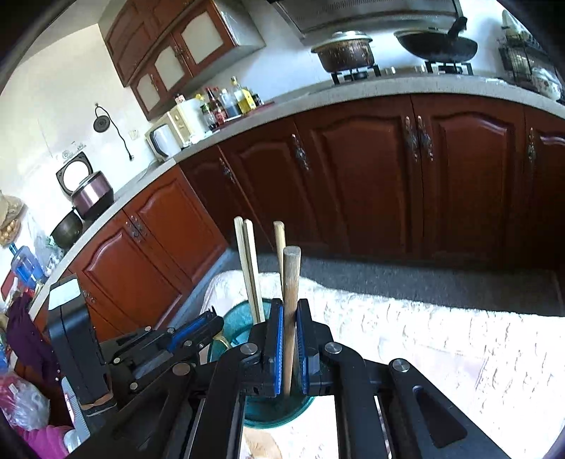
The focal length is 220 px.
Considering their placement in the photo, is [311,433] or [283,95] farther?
[283,95]

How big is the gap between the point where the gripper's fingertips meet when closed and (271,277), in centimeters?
23.6

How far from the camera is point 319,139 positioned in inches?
26.49

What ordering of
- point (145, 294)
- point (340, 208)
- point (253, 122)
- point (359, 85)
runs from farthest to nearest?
point (145, 294) → point (340, 208) → point (253, 122) → point (359, 85)

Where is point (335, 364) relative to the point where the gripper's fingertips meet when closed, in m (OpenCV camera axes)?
(0.018, 0.005, -0.058)

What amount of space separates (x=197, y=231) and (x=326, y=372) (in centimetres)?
133.7

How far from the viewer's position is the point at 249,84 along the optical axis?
1089 mm

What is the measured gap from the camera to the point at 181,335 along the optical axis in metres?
0.171

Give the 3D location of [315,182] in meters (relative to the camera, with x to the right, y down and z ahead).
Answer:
(0.120, -0.269, 0.816)

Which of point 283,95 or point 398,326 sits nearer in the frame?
point 398,326

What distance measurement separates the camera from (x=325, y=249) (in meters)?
1.077

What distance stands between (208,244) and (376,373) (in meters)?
1.402

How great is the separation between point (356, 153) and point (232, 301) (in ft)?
1.974

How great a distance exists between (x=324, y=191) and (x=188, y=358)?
789 mm

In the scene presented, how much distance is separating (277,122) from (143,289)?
41.50 inches

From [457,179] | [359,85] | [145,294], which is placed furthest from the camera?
[145,294]

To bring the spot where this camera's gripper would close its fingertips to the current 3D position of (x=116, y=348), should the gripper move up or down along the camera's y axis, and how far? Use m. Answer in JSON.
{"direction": "down", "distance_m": 0.053}

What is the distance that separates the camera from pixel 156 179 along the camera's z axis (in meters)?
1.006

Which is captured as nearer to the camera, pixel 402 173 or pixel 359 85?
pixel 359 85

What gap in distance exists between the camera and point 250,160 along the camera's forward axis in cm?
87.4

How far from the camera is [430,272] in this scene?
83.5 cm

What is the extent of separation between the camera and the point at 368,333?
9.57 inches

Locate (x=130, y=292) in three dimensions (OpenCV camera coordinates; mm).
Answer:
(-825, 224, 937)

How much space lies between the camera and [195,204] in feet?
4.054

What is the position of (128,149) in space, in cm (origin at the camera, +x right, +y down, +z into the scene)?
(-118.9, -77.5, 120.7)

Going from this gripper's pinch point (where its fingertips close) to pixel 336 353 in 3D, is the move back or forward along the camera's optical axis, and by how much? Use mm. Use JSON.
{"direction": "back", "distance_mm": 54}

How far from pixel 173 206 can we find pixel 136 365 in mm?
1155
